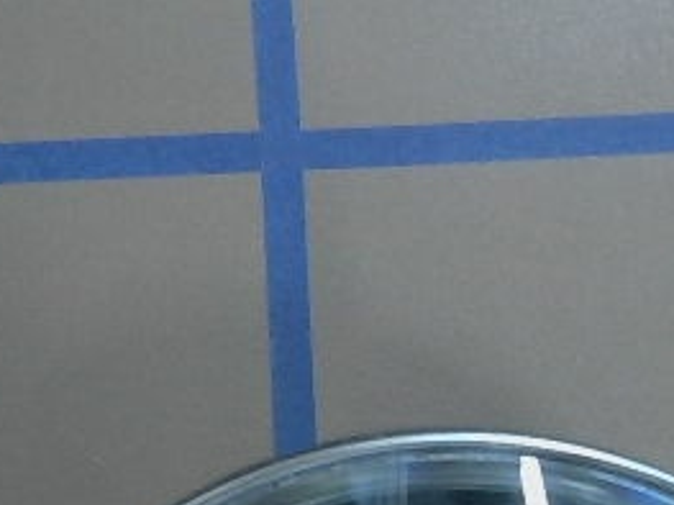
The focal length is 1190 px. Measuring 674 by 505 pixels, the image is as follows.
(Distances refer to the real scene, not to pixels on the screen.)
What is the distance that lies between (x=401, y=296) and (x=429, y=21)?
6.9cm

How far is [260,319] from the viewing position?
28.0 centimetres

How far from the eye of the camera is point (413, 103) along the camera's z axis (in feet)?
0.958

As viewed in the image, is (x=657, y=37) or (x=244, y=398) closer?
(x=244, y=398)

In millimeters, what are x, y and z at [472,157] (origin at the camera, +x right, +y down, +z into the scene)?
(33, -23, 289)

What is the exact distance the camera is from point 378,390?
276 millimetres

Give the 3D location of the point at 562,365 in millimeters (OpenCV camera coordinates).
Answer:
(53, 26, 277)

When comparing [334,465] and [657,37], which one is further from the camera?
[657,37]

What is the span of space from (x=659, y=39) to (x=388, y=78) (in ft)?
0.221

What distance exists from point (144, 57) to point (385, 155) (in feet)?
0.206

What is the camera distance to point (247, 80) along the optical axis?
0.963ft

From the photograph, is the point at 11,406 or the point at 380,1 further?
the point at 380,1

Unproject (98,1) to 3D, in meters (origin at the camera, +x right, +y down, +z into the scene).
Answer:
(-0.058, -0.061, 0.298)

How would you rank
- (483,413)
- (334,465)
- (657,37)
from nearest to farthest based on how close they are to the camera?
1. (334,465)
2. (483,413)
3. (657,37)

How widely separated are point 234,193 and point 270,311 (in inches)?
1.18

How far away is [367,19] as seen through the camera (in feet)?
0.974

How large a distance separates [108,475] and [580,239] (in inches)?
4.87

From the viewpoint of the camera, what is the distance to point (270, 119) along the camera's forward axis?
0.291 m

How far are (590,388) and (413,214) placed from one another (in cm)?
5.9

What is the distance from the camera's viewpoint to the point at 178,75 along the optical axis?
0.294 meters

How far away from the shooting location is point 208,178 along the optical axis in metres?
0.288

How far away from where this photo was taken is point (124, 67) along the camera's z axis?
0.966ft

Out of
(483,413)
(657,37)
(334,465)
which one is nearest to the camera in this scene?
(334,465)
